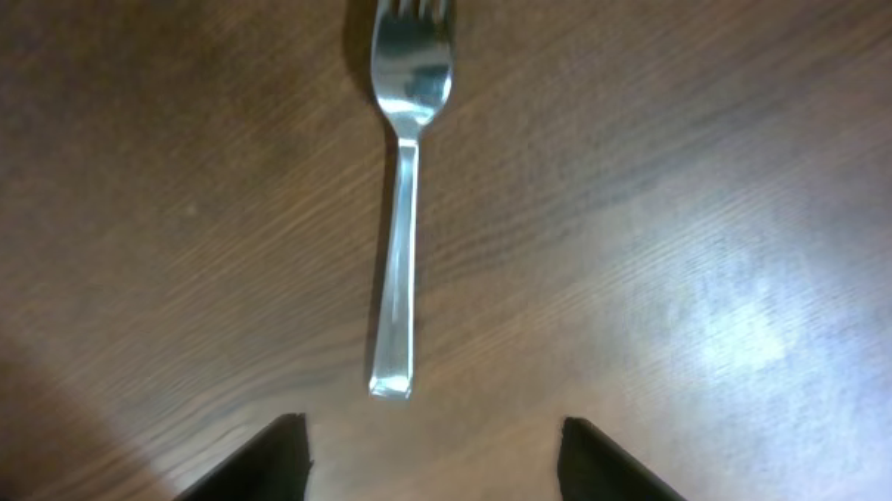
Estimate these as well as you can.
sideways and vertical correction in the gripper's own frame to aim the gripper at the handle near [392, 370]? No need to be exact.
2 cm left, 6 cm down.
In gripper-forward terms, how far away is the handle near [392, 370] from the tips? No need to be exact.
11 cm.
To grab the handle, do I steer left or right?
Left.
